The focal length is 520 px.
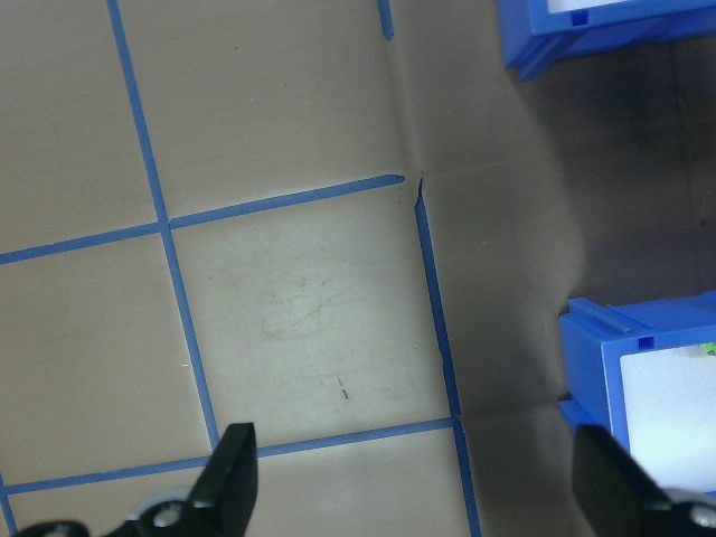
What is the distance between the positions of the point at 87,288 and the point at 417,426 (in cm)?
33.3

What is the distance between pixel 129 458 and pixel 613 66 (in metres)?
0.564

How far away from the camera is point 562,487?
0.478 meters

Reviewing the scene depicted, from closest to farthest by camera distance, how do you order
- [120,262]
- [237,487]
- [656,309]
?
[237,487]
[656,309]
[120,262]

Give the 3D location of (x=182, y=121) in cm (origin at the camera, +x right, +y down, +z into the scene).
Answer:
(-15.9, -13.0, 45.7)

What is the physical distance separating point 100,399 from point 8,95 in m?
0.292

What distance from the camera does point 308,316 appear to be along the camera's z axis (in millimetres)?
473

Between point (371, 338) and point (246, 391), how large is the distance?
12.9 centimetres

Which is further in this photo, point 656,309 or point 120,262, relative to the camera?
point 120,262

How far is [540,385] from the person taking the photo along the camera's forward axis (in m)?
0.467

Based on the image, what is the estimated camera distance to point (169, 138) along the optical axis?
1.509ft

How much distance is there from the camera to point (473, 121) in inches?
17.35

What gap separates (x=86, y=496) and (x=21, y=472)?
7.0 centimetres

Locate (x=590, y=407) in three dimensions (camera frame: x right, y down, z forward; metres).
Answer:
(0.180, 0.110, 0.410)

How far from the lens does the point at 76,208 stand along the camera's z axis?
0.474 m

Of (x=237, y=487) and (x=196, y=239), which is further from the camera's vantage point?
(x=196, y=239)

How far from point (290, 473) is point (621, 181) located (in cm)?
39.9

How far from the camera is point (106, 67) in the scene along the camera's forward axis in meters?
0.455

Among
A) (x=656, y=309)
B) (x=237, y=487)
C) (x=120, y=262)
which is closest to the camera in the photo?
(x=237, y=487)

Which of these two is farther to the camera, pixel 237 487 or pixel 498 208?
pixel 498 208

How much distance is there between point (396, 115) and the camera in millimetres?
444

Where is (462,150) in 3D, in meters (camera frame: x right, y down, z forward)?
(0.086, -0.102, 0.445)

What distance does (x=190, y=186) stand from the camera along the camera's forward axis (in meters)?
0.464
